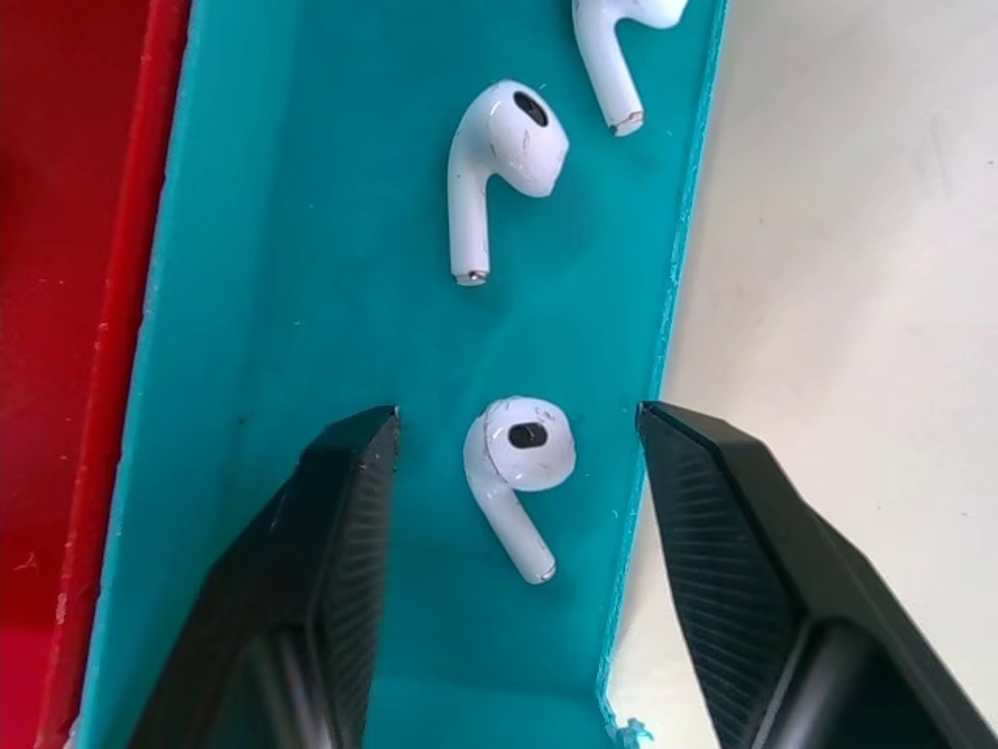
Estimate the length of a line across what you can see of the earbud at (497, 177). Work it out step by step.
Physical size: about 3.4 cm
Edge pixels: (457, 279), (532, 91)
Size in the image = sqrt((532 - 457)^2 + (279 - 91)^2) = 202 px
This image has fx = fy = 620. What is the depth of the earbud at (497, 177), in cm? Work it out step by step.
Depth = focal length * physical size / size in the image = 620 * 3.4 / 202 = 10.4 cm
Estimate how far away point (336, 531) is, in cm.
6.7
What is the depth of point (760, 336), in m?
0.129
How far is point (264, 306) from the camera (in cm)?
11.7
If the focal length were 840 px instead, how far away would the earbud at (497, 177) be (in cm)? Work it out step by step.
Depth = focal length * physical size / size in the image = 840 * 3.4 / 202 = 14.1 cm
